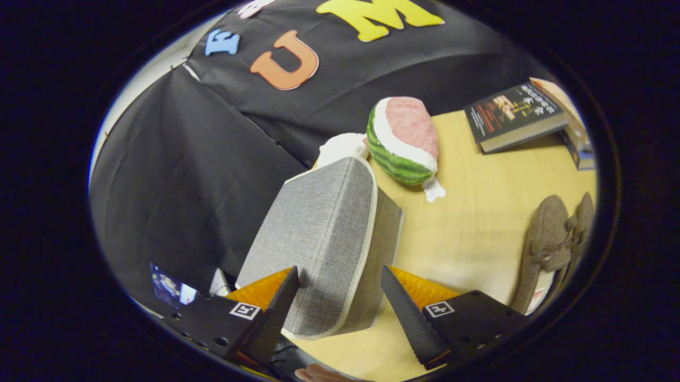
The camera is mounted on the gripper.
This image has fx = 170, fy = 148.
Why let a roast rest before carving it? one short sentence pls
Resting helps the meat hold on to its juices when it's cut.
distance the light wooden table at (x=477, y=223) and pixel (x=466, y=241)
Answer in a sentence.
As the crow flies, the light wooden table at (x=477, y=223) to pixel (x=466, y=241) is 1.6 in.
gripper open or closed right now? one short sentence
The gripper is open.
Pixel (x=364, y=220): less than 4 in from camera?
Nope.
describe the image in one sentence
A gripper with orange-lined jaws is at a grey fabric box on a light wooden table, with a plush watermelon, books and brown shoes around it and colourful letters on a black cloth behind.
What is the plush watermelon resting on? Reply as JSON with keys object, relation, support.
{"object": "plush watermelon", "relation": "on", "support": "light wooden table"}
